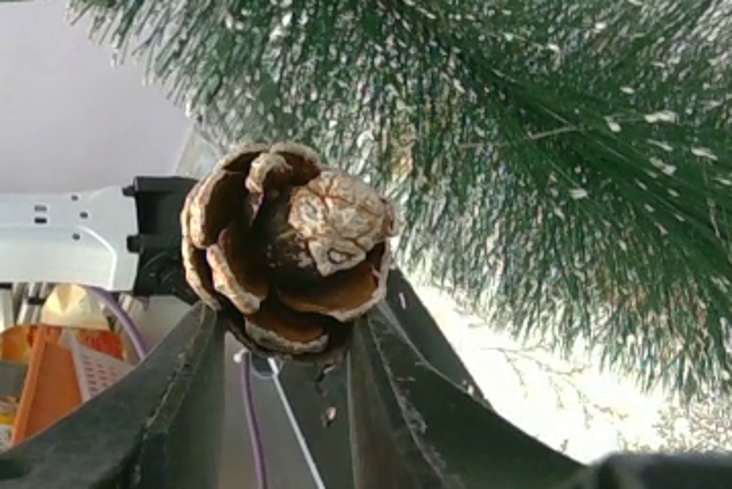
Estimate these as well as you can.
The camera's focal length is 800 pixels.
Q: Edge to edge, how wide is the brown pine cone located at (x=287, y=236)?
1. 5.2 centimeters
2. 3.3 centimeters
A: 2.
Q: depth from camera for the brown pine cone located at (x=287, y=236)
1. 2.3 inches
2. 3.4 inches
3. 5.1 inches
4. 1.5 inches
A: 3.
